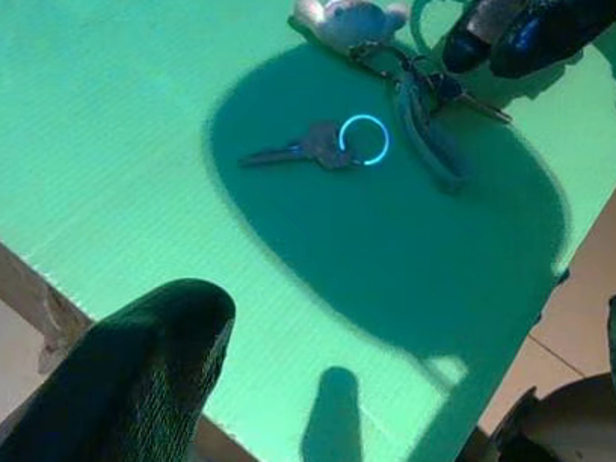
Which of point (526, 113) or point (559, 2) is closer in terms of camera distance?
point (559, 2)

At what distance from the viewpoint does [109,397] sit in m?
0.066

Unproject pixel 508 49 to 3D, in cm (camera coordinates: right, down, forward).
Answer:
(7.9, -7.1, 23.6)

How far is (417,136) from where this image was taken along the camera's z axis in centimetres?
28.4

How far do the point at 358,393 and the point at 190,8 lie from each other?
0.629 feet

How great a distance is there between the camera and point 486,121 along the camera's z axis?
30.6 cm

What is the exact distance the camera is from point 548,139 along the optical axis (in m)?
0.309

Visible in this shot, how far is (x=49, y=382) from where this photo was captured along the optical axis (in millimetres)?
69

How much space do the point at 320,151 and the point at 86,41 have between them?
109 millimetres

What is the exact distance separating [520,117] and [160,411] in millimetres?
280

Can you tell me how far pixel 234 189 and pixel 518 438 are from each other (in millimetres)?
345

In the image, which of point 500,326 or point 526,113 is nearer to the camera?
point 500,326

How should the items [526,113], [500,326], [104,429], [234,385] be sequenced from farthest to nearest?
[526,113] → [500,326] → [234,385] → [104,429]

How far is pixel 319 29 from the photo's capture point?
29.8cm

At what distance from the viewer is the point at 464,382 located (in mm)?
242

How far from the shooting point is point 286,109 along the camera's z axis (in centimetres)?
27.8

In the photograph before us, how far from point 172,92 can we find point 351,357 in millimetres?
135

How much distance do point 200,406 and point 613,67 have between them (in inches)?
13.56

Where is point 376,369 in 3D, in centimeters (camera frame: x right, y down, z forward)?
(2.7, 5.5, 23.5)

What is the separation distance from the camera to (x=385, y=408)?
0.747 ft

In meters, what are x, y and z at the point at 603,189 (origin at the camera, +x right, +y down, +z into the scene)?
(0.154, -0.022, 0.307)

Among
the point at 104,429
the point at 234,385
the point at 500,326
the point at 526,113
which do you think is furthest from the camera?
the point at 526,113
